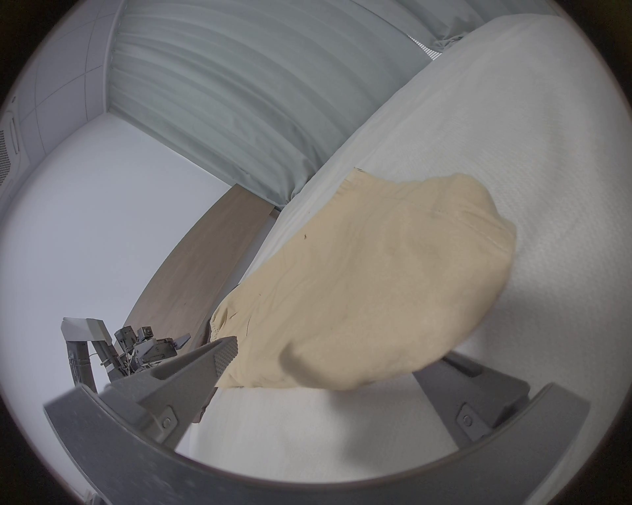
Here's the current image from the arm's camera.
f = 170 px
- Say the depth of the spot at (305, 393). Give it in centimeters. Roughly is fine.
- 11 centimeters
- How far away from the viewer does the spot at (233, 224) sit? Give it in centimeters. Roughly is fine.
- 115 centimeters
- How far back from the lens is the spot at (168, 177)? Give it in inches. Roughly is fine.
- 40 inches
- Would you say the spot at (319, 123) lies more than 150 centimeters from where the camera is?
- Nope
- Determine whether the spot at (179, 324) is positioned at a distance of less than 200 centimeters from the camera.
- Yep
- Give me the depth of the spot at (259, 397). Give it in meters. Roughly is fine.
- 0.15 meters
